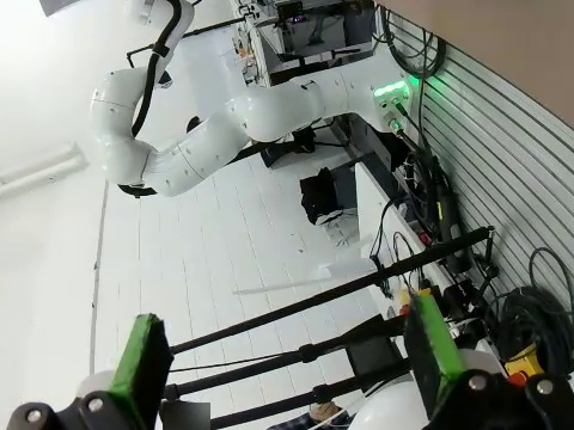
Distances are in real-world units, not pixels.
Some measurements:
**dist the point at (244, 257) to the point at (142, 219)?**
Just about 1.30 m.

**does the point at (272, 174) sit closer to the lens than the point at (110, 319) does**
No

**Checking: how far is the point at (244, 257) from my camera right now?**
Around 3.83 m.

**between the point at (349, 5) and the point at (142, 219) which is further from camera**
The point at (142, 219) is further.

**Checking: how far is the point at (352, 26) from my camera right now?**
3.27 m, roughly.

